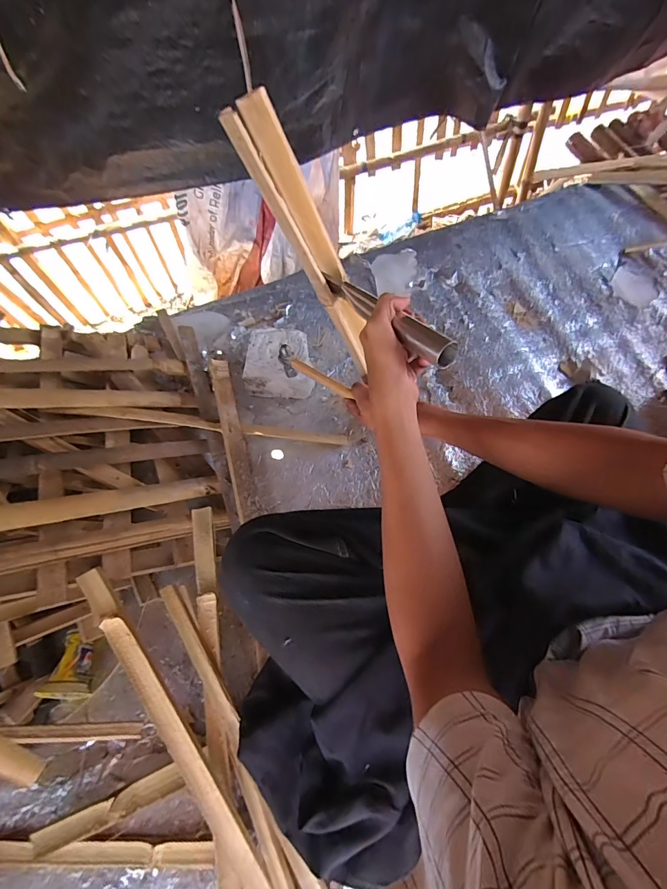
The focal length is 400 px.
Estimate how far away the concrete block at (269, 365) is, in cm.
79.6
